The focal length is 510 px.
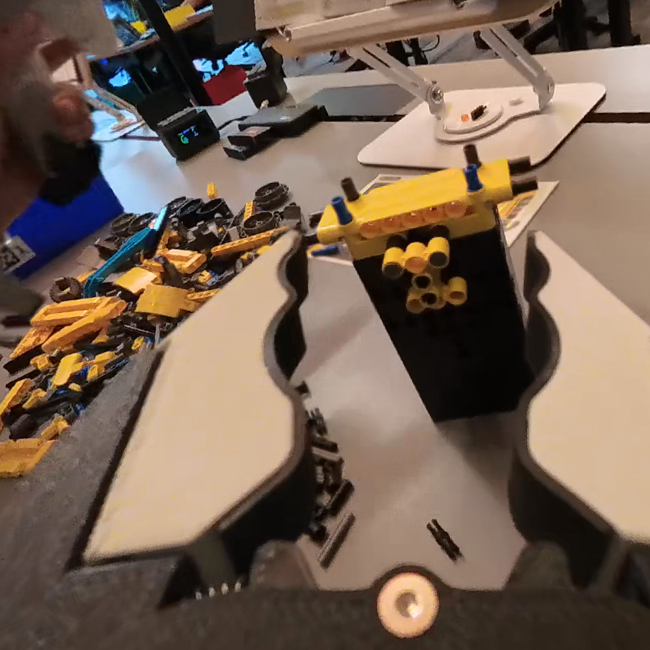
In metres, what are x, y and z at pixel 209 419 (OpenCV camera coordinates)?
(-0.016, 0.014, 0.084)

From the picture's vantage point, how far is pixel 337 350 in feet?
1.075

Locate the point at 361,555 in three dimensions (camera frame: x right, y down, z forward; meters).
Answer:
(0.019, 0.096, 0.224)

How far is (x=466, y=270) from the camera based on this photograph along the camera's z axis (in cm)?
18.4

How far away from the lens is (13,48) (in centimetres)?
33.2

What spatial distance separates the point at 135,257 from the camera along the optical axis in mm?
551

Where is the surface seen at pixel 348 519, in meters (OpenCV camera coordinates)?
(0.014, 0.085, 0.235)

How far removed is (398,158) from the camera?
49.7 cm

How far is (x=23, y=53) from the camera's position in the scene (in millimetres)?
336

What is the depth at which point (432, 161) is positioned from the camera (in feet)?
1.520

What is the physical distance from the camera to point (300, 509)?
0.250 feet

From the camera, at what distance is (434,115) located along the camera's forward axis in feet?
1.770
